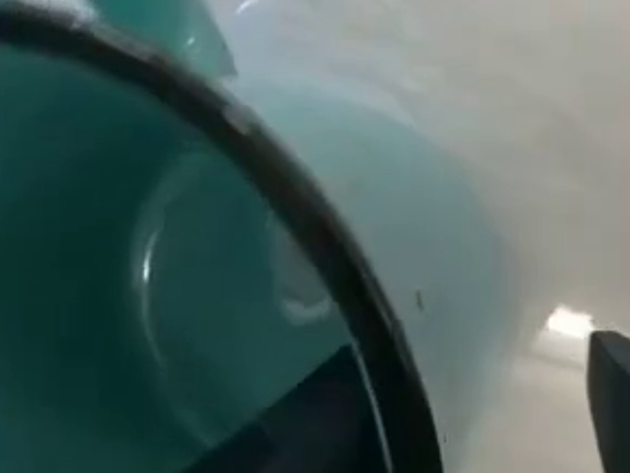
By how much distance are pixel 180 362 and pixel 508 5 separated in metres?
0.112

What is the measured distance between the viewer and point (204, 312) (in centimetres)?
16.5

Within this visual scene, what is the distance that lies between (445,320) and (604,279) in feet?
0.133

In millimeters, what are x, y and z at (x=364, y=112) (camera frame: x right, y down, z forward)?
(13, -31, 180)

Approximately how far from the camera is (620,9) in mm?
153

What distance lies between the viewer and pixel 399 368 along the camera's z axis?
82 millimetres

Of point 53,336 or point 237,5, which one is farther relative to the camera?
point 237,5

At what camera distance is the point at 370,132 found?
0.181 metres

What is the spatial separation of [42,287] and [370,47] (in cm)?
9.3

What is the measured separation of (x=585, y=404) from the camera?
168 millimetres

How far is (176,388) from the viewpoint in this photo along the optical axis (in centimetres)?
16.8

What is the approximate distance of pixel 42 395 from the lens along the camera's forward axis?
0.478 feet

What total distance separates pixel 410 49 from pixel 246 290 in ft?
0.231

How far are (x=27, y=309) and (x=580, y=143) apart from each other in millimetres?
121

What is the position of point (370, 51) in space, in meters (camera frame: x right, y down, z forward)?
(0.015, -0.046, 0.179)

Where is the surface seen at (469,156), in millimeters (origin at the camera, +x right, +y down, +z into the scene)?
(38, -20, 172)

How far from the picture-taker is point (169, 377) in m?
0.168

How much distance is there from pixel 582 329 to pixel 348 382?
0.100 meters

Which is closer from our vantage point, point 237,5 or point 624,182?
point 624,182

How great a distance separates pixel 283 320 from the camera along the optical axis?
0.167 m
